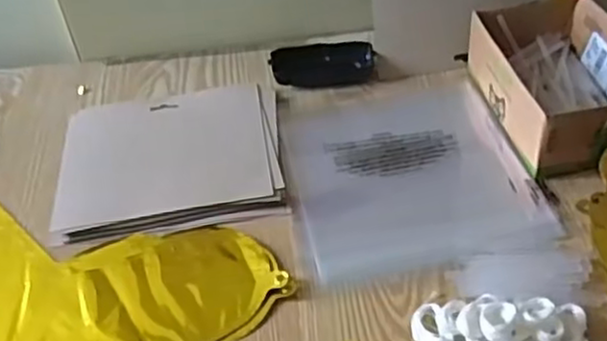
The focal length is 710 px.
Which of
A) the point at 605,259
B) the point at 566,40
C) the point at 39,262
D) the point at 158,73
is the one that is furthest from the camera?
the point at 158,73

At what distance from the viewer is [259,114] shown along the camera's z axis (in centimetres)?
72.3

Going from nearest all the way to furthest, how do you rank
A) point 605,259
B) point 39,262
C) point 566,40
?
point 605,259, point 39,262, point 566,40

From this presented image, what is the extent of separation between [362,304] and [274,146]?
0.672ft

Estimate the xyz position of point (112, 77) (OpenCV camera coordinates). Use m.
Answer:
(-0.217, -0.107, 0.815)

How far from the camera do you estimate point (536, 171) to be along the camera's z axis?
0.625 metres

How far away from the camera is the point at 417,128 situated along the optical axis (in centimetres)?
69.8

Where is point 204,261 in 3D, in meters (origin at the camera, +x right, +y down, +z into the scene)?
(-0.081, 0.075, 0.587)

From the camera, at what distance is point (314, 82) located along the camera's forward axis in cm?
77.0

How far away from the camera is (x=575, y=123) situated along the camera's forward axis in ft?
1.979

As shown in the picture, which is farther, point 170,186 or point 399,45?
point 399,45

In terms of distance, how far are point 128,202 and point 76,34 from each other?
274 millimetres

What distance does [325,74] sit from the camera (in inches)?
30.61

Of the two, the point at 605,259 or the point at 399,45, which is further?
the point at 399,45

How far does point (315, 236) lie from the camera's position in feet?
1.964

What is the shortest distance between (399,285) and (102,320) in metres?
0.229

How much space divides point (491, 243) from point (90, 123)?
0.427 metres

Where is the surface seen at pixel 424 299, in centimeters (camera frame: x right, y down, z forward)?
(9.2, 9.8, 53.9)

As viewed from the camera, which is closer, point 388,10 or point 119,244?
point 119,244

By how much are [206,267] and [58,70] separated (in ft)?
1.251

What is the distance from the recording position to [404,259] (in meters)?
0.574

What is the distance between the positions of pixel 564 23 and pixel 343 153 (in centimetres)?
28.3

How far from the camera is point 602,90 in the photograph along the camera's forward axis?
27.31 inches
